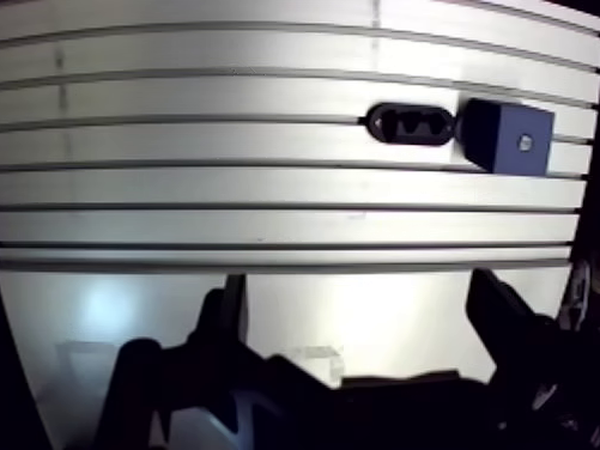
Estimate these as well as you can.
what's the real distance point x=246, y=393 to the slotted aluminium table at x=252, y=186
41.9 centimetres
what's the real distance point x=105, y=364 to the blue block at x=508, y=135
57.0 centimetres
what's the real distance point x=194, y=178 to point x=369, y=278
23.9 centimetres
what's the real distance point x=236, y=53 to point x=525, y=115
31.3 centimetres
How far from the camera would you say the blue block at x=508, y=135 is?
44.5 centimetres
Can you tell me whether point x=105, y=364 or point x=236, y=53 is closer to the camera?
point x=236, y=53
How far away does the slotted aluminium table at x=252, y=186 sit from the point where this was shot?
50.8 centimetres
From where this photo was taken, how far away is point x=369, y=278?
55.5 centimetres
